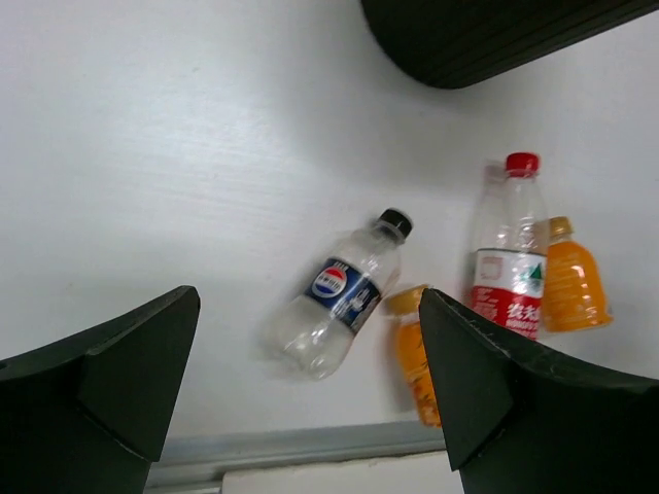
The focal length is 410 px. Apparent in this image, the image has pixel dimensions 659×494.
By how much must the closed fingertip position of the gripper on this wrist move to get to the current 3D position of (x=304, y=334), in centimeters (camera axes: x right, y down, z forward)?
(-0.8, 4.6, 15.1)

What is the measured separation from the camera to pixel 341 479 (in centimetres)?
36.1

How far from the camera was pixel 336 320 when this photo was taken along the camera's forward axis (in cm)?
30.2

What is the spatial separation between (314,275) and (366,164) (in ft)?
0.37

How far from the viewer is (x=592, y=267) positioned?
0.40 meters

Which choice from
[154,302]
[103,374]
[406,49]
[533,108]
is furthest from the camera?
[533,108]

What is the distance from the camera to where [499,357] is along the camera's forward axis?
0.08 meters

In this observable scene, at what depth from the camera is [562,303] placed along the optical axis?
401 mm

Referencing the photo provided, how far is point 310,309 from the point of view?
305 mm

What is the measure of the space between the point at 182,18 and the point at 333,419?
0.36 m

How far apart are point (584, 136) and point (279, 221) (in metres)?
0.39

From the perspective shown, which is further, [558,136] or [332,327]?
[558,136]

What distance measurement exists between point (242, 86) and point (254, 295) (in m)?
0.17

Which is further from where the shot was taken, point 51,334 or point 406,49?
point 406,49

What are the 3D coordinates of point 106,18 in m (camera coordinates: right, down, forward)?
(-0.158, -0.171, 0.293)

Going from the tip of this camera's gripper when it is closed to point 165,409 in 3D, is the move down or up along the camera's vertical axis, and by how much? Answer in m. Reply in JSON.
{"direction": "down", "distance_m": 0.031}

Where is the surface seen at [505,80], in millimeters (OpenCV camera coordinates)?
(197, -183, 430)

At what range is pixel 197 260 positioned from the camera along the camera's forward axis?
1.045 feet

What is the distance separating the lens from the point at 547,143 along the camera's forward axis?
0.45 metres

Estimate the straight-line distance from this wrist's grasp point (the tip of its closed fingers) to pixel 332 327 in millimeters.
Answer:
157

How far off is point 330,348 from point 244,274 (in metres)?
0.09

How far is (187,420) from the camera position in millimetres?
318

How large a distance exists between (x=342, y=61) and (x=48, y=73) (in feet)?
0.76

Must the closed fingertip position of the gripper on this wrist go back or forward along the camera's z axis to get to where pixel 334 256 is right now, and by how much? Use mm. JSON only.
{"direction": "forward", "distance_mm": 179}

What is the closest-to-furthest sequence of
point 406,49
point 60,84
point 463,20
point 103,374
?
point 103,374, point 60,84, point 463,20, point 406,49

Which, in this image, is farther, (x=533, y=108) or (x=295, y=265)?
(x=533, y=108)

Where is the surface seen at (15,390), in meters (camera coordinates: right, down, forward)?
(-0.048, 0.022, 0.063)
